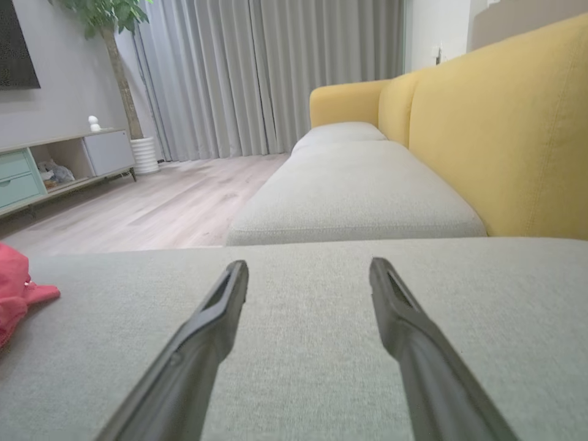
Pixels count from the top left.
**Question:** Point to the TV cabinet.
**Answer:** 16,171

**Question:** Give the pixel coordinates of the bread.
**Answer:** No bread in view, so I can't say.

